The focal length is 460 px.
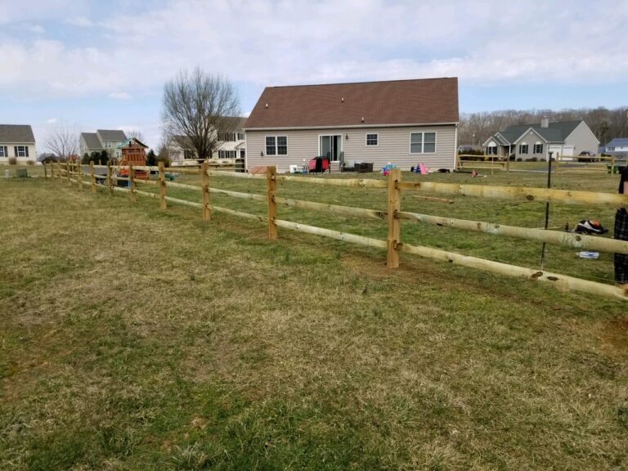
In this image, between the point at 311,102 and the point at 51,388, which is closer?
the point at 51,388

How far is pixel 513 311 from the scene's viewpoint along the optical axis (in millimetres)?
4008

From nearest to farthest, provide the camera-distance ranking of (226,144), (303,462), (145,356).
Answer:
(303,462) → (145,356) → (226,144)

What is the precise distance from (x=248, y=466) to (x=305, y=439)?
1.08 feet

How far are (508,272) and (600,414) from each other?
66.0 inches

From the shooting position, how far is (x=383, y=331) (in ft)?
12.0

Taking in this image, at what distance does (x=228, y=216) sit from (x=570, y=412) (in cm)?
797

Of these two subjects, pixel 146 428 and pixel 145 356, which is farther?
pixel 145 356

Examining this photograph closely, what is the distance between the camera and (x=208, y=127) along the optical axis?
39.4 meters

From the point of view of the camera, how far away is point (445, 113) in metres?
24.3

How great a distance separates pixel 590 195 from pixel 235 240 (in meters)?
5.00

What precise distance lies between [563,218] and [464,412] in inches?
294

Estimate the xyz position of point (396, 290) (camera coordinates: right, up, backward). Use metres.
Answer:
(0.84, -0.56, -4.63)

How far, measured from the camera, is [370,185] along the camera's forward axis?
18.5 feet

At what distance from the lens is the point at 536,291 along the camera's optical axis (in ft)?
15.1

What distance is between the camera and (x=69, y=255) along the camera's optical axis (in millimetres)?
6379

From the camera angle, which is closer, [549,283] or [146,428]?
[146,428]

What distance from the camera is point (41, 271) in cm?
557

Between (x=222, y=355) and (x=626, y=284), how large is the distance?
3494 millimetres

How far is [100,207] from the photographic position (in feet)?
37.5

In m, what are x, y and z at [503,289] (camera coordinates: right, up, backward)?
(1.93, -0.55, -4.68)

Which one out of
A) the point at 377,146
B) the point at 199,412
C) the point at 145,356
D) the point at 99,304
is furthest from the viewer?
the point at 377,146

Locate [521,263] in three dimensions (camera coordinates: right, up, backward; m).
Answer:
(2.50, -0.34, -5.53)
